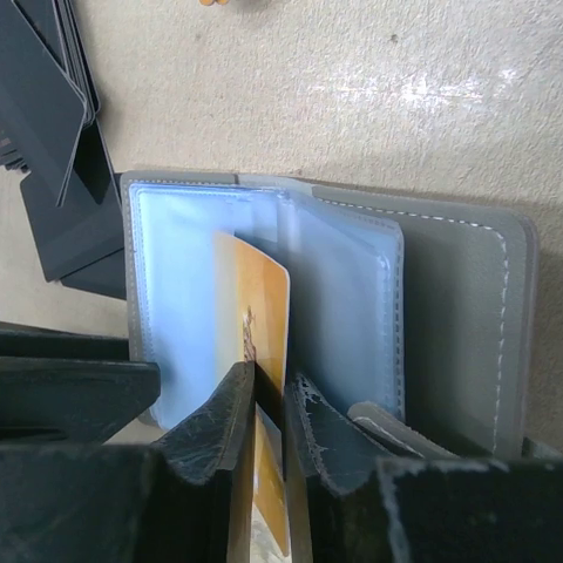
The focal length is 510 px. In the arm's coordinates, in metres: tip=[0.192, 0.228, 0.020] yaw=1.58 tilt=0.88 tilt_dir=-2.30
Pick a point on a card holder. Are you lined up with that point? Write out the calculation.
Card holder: pixel (336, 246)
Going straight down, the gripper lands at: (305, 362)
Offset right in the image ≈ 0.019 m
Offset up in the image ≈ 0.041 m
Image right, in the arm's axes = (cos(yaw), sin(yaw)) = (cos(1.58), sin(1.58)) = (-0.009, 1.000)
Image up, in the arm's axes = (-sin(yaw), cos(yaw)) = (-1.000, -0.009)
Move = offset right · image right + offset up · image up = 0.019 · (-0.009, 1.000) + 0.041 · (-1.000, -0.009) = (-0.041, 0.019) m
New position = tip + move = (0.192, 0.228) + (-0.041, 0.019) = (0.151, 0.247) m
Length of the move = √((-0.041)² + 0.019²) = 0.045 m
Lined up (within 0.02 m)? 0.045 ≥ 0.02, so no
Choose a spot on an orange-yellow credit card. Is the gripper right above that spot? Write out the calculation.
Orange-yellow credit card: pixel (249, 275)
Going straight down, the gripper lands at: (305, 362)
Offset right in the image ≈ -0.008 m
Offset up in the image ≈ 0.030 m
Image right, in the arm's axes = (cos(yaw), sin(yaw)) = (cos(1.58), sin(1.58)) = (-0.009, 1.000)
Image up, in the arm's axes = (-sin(yaw), cos(yaw)) = (-1.000, -0.009)
Move = offset right · image right + offset up · image up = -0.008 · (-0.009, 1.000) + 0.030 · (-1.000, -0.009) = (-0.030, -0.008) m
New position = tip + move = (0.192, 0.228) + (-0.030, -0.008) = (0.162, 0.220) m
Length of the move = √((-0.030)² + (-0.008)²) = 0.031 m
Lined up (within 0.02 m)? 0.031 ≥ 0.02, so no
